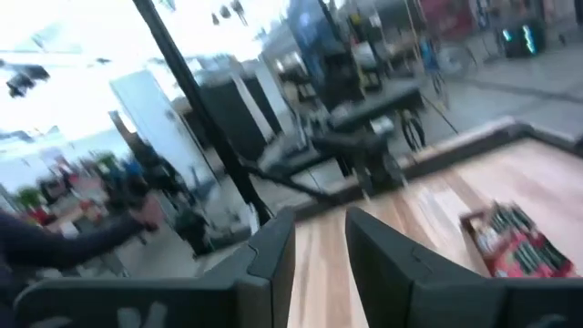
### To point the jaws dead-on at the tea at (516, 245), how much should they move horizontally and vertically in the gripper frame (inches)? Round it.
right 11 / down 7

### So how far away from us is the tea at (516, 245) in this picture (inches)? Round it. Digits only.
15

